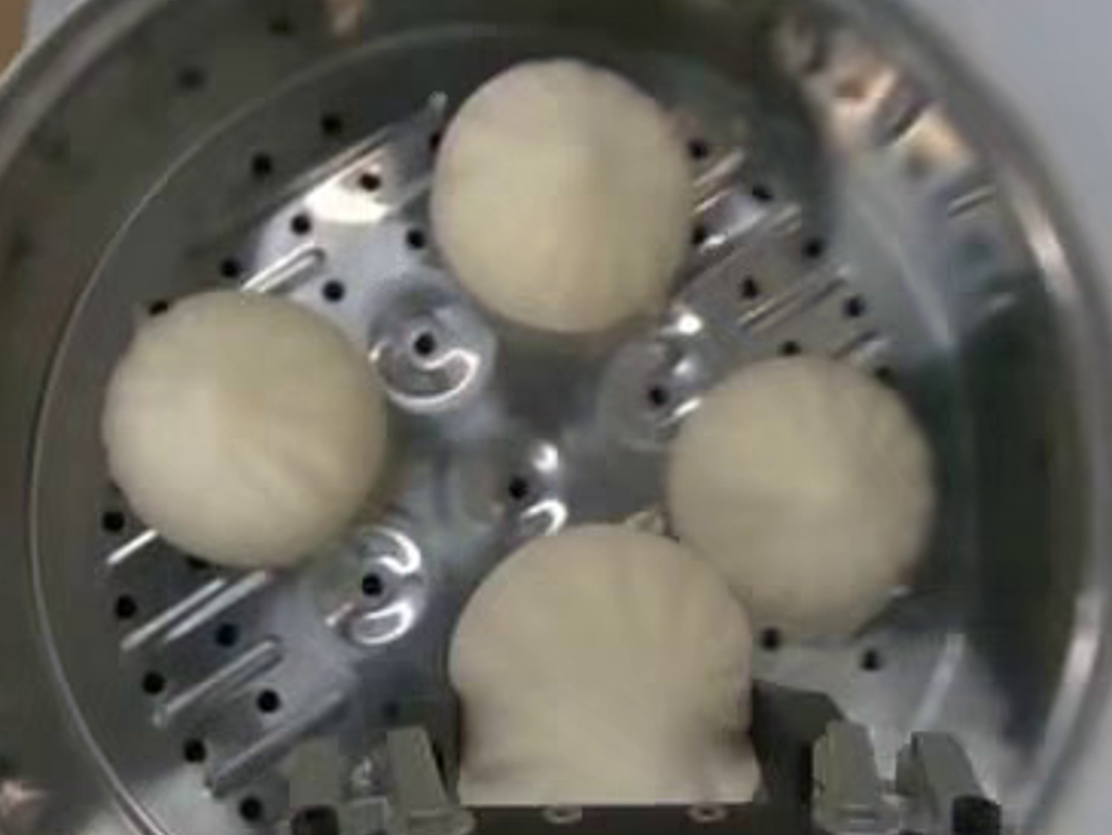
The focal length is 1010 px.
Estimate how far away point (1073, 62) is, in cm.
47.5
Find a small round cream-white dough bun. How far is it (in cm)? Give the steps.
Position in the image: (242, 397)
Endpoints: (125, 357), (363, 500)
Size in pixels = sqrt((363 - 125)**2 + (500 - 357)**2) = 278 px
Real size ~ 7.0 cm
Distance from the camera = focal length * real size / size in pixels = 1010 * 7.0 / 278 = 25.4 cm
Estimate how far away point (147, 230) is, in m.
0.30
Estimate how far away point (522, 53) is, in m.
0.31
